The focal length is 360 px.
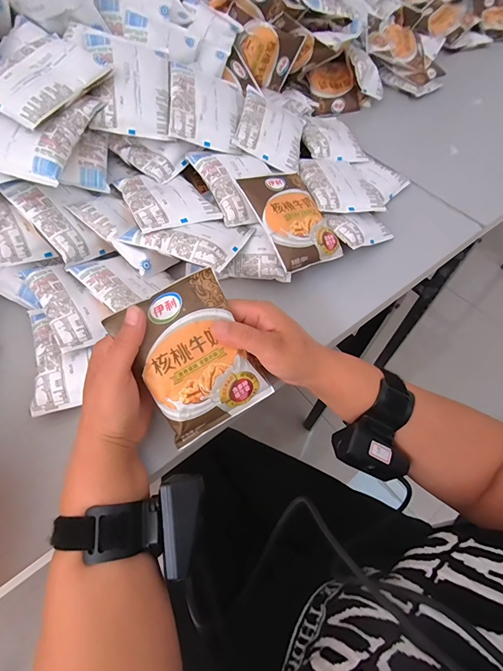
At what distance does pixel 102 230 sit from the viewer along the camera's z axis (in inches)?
15.77

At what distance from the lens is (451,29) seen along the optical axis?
32.85 inches

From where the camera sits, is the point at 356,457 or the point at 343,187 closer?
the point at 356,457

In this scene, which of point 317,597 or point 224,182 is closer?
point 317,597

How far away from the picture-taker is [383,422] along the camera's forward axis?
33.8 cm

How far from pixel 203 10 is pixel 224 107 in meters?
0.178

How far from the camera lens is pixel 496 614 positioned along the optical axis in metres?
0.200

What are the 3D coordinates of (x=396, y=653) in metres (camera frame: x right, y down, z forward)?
(0.085, 0.187, 0.209)

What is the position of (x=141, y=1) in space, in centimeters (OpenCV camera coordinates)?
(-14.6, -44.3, 47.2)

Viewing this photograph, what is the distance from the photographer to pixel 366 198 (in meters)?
0.470

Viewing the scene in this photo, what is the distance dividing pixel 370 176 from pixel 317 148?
0.294ft

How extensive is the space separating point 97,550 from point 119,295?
0.227 metres

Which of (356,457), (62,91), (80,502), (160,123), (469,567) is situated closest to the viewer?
(469,567)

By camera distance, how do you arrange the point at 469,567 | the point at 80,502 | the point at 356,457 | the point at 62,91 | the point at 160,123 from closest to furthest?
the point at 469,567 → the point at 80,502 → the point at 356,457 → the point at 62,91 → the point at 160,123

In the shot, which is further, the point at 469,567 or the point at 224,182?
the point at 224,182

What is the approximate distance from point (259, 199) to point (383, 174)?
241mm

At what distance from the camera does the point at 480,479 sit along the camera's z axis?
1.086 ft

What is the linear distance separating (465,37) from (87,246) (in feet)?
3.323

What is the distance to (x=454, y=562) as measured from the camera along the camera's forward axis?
0.238 m

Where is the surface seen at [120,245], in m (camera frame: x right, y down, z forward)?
(-0.147, -0.101, 0.399)

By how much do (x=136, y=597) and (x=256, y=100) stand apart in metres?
0.575

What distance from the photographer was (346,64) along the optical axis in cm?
66.6

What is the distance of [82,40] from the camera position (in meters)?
0.423
